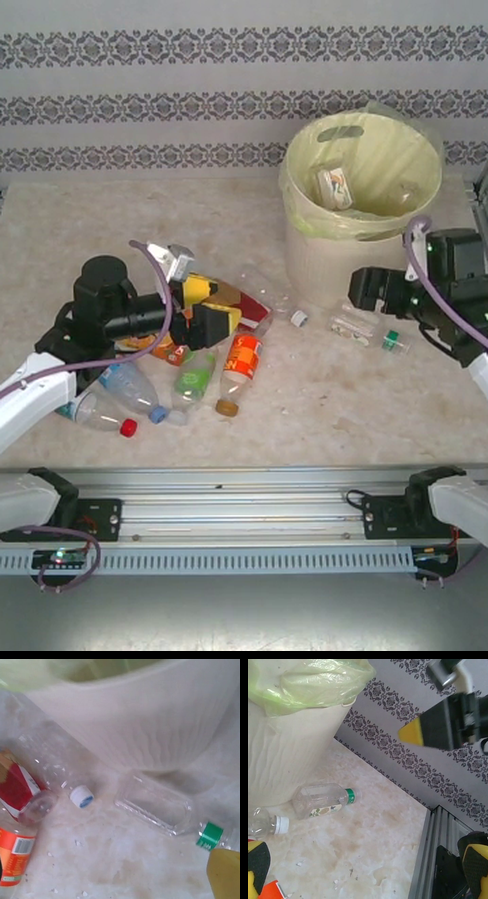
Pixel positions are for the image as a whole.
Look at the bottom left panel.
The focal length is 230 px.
What's the move from fingertips to the bin at 149,714, per gripper axis?
0.035 m right, 0.039 m up and 0.104 m forward
Which way is the green-capped bottle at 157,806 from the fingertips, left or right, and how far?
0.082 m right
Tell me the distance from the camera to the green-capped bottle at 157,806.
Roughly 0.336 m
